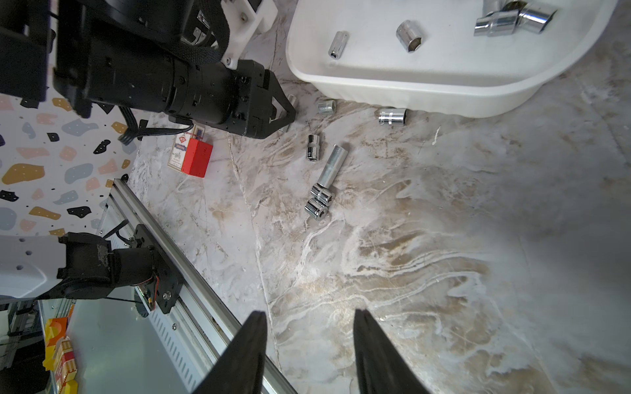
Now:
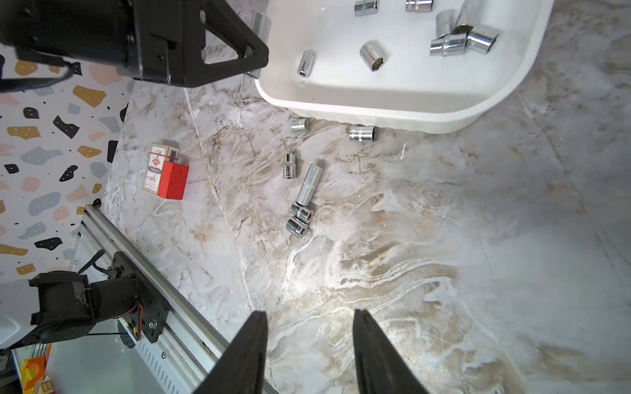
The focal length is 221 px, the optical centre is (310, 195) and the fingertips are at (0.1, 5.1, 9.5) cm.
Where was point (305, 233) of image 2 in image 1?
[324, 216]
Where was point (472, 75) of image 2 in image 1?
[521, 55]
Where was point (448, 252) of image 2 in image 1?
[479, 246]
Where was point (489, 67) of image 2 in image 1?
[542, 46]
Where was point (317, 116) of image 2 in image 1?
[346, 95]
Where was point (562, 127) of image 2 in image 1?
[626, 114]
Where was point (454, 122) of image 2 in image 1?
[501, 98]
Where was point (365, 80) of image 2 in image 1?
[399, 61]
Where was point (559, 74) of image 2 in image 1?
[627, 56]
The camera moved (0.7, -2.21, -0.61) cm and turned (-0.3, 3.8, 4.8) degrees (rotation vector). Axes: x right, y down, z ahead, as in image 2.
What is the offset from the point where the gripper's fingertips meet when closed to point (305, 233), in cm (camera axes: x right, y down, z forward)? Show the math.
In image 1: (324, 216)
Lens distortion: small, but non-square pixels can throw off triangulation
Depth by eye ≈ 27.9 cm
Right of the camera ≈ -0.6 cm
Down from the camera ≈ 4.4 cm
From the fingertips = (right, down, depth) - fingertips = (-0.6, 4.4, 27.9) - (0.1, 5.1, 9.5) = (-0.7, -0.7, 18.4) cm
Is that point where the fingertips would close? no
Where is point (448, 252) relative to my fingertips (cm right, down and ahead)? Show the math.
In image 1: (479, 246)
Lens distortion: small
Corrected for the turn = (479, 246) rotated by (0.3, -3.8, -4.8) degrees = (460, 229)
Parallax in y = 229 - 252 = -23 px
Pixels from centre = 229 - 195 = 34 px
Depth = (focal length · move down - pixels from centre · move ahead) / parallax = (221 · (-2.21) - 34 · (-0.61)) / (-23) = (-488.41 - (-20.74)) / (-23) = -467.67 / (-23) = 20.3 cm
Right of the camera ≈ 12.7 cm
Down from the camera ≈ 4.9 cm
From the fingertips = (right, down, depth) - fingertips = (12.7, 4.9, 20.3) - (0.1, 5.1, 9.5) = (12.6, -0.2, 10.8) cm
Is that point where the fingertips would close? no
